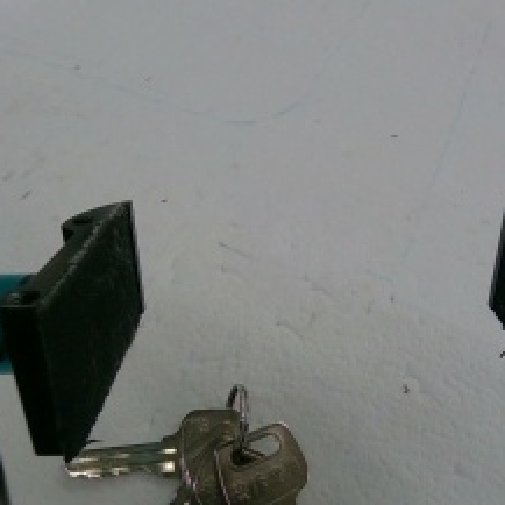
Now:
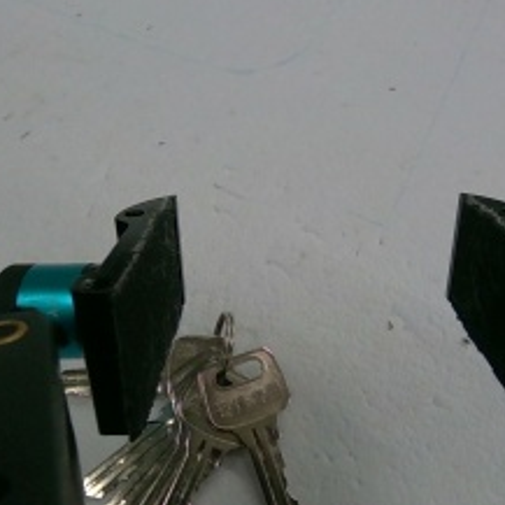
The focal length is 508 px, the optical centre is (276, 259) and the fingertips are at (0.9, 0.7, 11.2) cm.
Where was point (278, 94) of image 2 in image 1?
[280, 145]
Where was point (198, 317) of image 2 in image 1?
[210, 387]
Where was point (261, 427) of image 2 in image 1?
out of view
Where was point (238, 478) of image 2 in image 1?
out of view
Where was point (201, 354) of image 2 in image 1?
[214, 429]
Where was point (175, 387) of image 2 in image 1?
[189, 466]
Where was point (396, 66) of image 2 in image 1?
[397, 112]
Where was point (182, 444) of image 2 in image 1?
out of view
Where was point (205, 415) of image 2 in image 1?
[222, 498]
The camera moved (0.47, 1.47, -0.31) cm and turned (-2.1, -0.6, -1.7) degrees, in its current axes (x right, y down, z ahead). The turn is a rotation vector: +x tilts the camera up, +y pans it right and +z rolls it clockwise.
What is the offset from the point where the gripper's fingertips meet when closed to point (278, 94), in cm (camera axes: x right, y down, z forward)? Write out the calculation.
Match in image 1: (280, 145)
Lens distortion: small
Without the rotation = (280, 145) rotated by (2.1, 0.6, 1.7) degrees = (289, 126)
Shift in y = 126 − 94 = 32 px
Pixels from centre = 126 − 259 = -133 px
Depth = (focal length × move down − pixels from centre × move ahead) ÷ shift = (508 × 1.47 − (-133) × (-0.31)) ÷ 32 = (746.76 − 41.23) ÷ 32 = 705.53 ÷ 32 = 22.0 cm
Right of the camera = (x − centre x) × depth ÷ focal length = (278 − 276) × 22.0 ÷ 508 = 0.1 cm
Down from the camera = (y − centre y) × depth ÷ focal length = (94 − 259) × 22.0 ÷ 508 = -7.1 cm
From the fingertips = (right, down, depth) − fingertips = (0.1, -7.1, 22.0) − (0.9, 0.7, 11.2) = (-0.8, -7.8, 10.8) cm
Between the fingers? no
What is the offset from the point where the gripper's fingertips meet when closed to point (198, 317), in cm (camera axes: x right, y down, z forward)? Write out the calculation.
Match in image 1: (210, 387)
Lens distortion: small
Without the rotation = (210, 387) rotated by (2.1, 0.6, 1.7) degrees = (212, 365)
Shift in y = 365 − 317 = 48 px
Pixels from centre = 365 − 259 = 106 px
Depth = (focal length × move down − pixels from centre × move ahead) ÷ shift = (508 × 1.47 − 106 × (-0.31)) ÷ 48 = (746.76 − (-32.86)) ÷ 48 = 779.62 ÷ 48 = 16.2 cm
Right of the camera = (x − centre x) × depth ÷ focal length = (198 − 276) × 16.2 ÷ 508 = -2.5 cm
Down from the camera = (y − centre y) × depth ÷ focal length = (317 − 259) × 16.2 ÷ 508 = 1.8 cm
From the fingertips = (right, down, depth) − fingertips = (-2.5, 1.8, 16.2) − (0.9, 0.7, 11.2) = (-3.4, 1.1, 5.0) cm
Between the fingers? no
